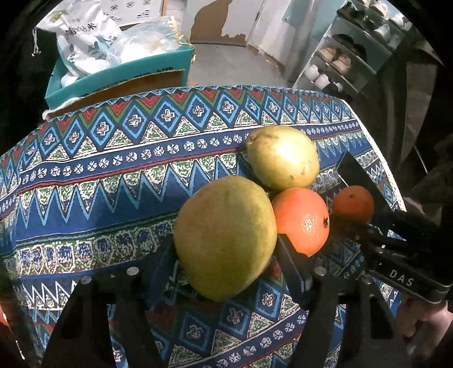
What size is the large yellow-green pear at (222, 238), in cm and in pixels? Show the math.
Physical span ≈ 6.4 cm
Edge pixels: (178, 259), (274, 215)
Span in pixels = √((274 - 178)² + (259 - 215)²) = 106 px
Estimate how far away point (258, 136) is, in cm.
14.9
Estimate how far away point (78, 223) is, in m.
0.106
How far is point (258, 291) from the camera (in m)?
0.137
